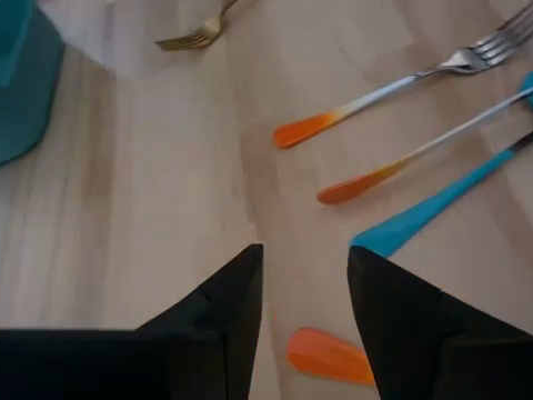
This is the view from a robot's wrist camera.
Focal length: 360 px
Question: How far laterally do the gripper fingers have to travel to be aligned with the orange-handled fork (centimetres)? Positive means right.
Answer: +1.4

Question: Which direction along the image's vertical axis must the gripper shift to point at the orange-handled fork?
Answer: down

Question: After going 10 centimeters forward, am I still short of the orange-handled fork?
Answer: No.

